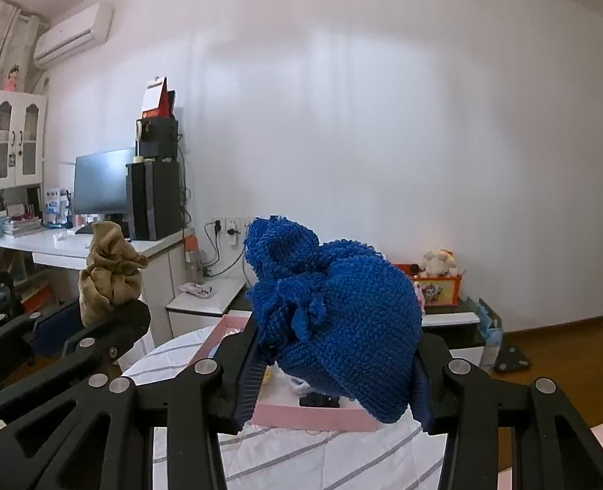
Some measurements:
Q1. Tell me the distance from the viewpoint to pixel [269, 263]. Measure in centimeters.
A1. 9.7

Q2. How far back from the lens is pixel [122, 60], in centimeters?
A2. 172.9

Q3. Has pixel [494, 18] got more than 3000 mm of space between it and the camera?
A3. Nope.

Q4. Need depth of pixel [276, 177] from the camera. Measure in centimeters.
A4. 173.4

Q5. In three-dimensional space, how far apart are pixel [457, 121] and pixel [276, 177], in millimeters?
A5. 1138

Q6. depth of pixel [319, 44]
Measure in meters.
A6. 1.525

